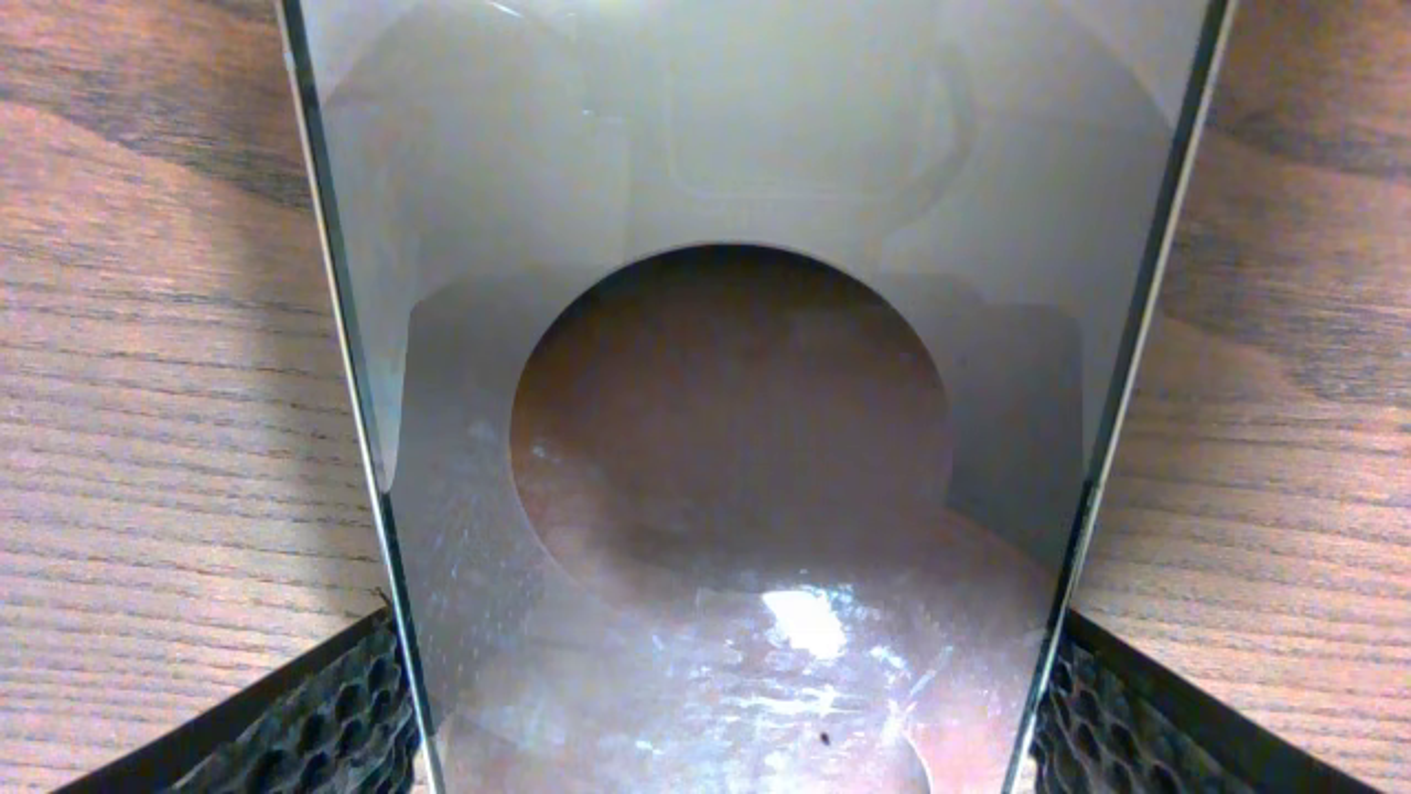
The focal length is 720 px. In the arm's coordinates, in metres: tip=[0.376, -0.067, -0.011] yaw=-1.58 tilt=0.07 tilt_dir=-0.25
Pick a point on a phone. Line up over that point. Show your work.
Phone: at (746, 241)
Where the gripper would land: (703, 651)
Error right in the picture ≈ 0.004 m
Error up in the picture ≈ 0.055 m
Picture right, in the arm's axes = (cos(yaw), sin(yaw)) = (cos(-1.58), sin(-1.58)) = (-0.009, -1.000)
Picture up, in the arm's axes = (-sin(yaw), cos(yaw)) = (1.000, -0.009)
Move = error right × picture right + error up × picture up = 0.004 × (-0.009, -1.000) + 0.055 × (1.000, -0.009) = (0.055, -0.004) m
Target = tip + move = (0.376, -0.067) + (0.055, -0.004) = (0.431, -0.071) m
Length of the move = √(0.055² + (-0.004)²) = 0.055 m
Lined up before the move (within 0.02 m)? 0.055 ≥ 0.02, so no
